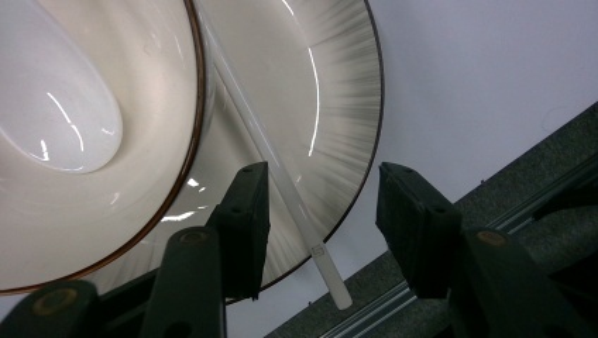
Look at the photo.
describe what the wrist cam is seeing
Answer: A brown-rimmed bowl with a white spoon in it sits on the left, next to a dark-rimmed plate on a white surface. A thin white chopstick lies across the plate with its end sticking out past the rim, between the black gripper jaws. Dark grey flooring or carpet and a metal rail show at the lower right.
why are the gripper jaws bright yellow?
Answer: They aren't yellow, the gripper jaws are black.
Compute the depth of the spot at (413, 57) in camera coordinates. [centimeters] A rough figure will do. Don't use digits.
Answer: fifteen centimetres
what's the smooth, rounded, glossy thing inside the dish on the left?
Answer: It's a white spoon.
